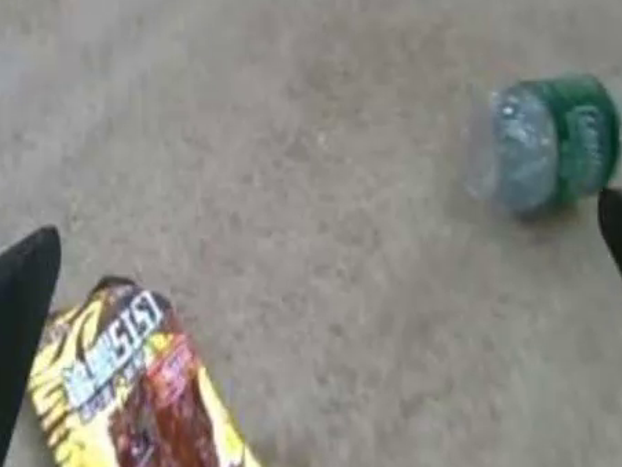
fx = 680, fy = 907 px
(1) how far the surface at x=198, y=32 from the surface at x=394, y=430
(1) 445mm
(2) 272mm
(3) 727mm
Solution: 2
(2) how far the surface at x=372, y=4 from the surface at x=175, y=54
(1) 326mm
(2) 173mm
Solution: 2
(3) how far the surface at x=314, y=8 from the surface at x=562, y=189
(1) 24mm
(2) 50mm
(3) 226mm
(4) 106mm
Solution: 3
(4) What's the camera depth reading for the surface at x=33, y=317?
(1) 158mm
(2) 73mm
(3) 107mm
(4) 233mm
Solution: 3
